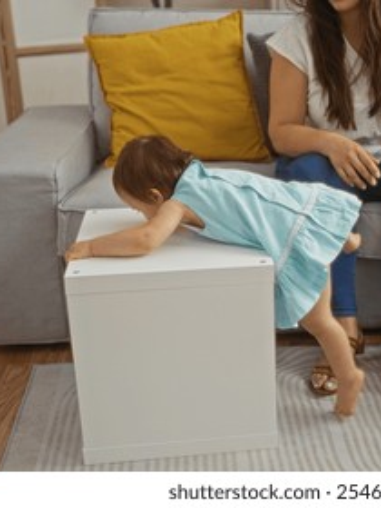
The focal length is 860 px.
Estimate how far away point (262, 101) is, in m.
2.379
